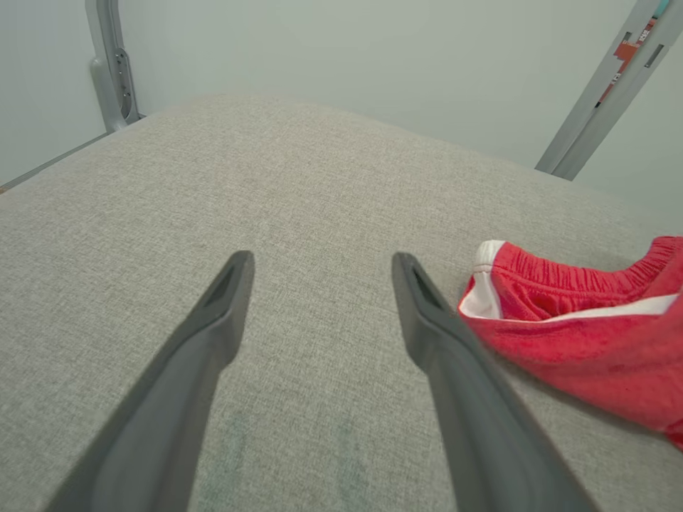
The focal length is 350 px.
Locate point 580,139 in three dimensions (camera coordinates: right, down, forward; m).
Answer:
(0.433, -0.212, 0.646)

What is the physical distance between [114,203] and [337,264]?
0.16m

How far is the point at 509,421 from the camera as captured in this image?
0.06m

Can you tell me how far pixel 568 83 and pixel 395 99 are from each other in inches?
11.55

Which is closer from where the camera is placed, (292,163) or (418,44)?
(292,163)

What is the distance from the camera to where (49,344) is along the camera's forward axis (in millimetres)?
157

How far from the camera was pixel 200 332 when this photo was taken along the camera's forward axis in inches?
2.90

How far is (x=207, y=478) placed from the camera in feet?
0.45

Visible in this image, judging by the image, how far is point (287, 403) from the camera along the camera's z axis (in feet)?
0.53

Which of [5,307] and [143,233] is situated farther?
[143,233]

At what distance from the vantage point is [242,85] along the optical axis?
762mm

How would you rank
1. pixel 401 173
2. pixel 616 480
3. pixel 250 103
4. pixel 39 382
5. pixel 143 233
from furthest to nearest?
pixel 250 103 → pixel 401 173 → pixel 143 233 → pixel 616 480 → pixel 39 382

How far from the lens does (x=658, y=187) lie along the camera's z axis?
65.7 centimetres

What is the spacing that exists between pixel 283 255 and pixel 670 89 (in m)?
0.71

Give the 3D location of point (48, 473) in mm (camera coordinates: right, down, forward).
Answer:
(-117, 89, 127)

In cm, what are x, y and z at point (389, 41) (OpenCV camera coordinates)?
(8.9, -39.8, 63.0)

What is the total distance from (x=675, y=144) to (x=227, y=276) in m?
0.82

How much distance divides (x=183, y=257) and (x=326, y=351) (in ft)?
0.34

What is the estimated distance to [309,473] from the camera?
0.15 metres

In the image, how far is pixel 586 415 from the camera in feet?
0.61

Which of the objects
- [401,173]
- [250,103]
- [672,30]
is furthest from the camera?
[672,30]

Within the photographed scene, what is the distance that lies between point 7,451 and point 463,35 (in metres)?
0.74

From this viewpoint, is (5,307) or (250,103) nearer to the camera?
(5,307)
